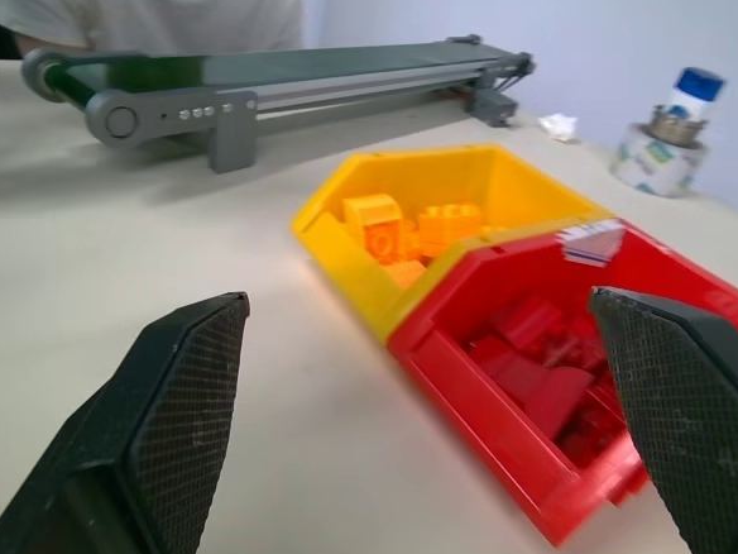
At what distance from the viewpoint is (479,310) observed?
0.259 meters

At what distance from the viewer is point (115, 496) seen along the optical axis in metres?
0.058

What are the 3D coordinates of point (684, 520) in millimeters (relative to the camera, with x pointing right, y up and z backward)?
(46, -36, -72)

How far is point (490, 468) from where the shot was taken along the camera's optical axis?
205 millimetres

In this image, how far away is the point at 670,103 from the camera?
55.7 centimetres

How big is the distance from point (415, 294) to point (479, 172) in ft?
0.540

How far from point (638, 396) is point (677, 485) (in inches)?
0.59

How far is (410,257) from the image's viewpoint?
0.328 metres

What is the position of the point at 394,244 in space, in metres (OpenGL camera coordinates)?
(0.017, 0.020, -0.313)

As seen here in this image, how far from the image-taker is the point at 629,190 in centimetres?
57.7

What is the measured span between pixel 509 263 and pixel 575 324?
0.195ft

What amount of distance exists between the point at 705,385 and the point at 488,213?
1.099 feet

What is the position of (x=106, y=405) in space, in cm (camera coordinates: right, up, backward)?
(-3.3, -1.6, -6.3)

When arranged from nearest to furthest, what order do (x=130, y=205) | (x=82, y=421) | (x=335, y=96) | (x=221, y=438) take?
(x=82, y=421) < (x=221, y=438) < (x=130, y=205) < (x=335, y=96)

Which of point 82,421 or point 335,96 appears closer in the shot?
point 82,421

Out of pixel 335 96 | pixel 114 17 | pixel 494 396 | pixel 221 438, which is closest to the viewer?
pixel 221 438

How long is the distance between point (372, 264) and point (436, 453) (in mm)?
106

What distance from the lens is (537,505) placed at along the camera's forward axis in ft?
0.613

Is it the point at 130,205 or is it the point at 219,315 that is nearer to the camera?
the point at 219,315

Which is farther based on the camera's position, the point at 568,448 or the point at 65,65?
the point at 65,65

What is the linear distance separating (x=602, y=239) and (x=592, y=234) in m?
0.012

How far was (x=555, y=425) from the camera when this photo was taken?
22.1 cm

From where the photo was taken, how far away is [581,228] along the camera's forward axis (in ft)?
0.944
